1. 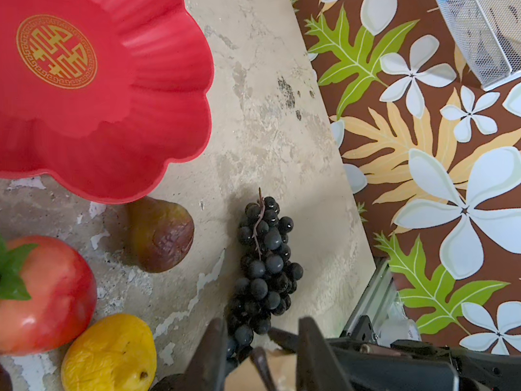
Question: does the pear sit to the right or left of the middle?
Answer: Left

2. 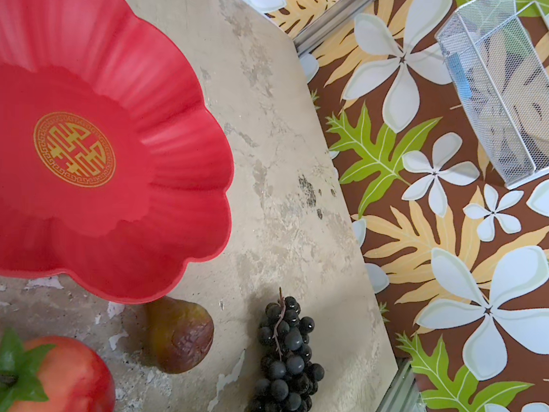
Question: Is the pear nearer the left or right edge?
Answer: Left

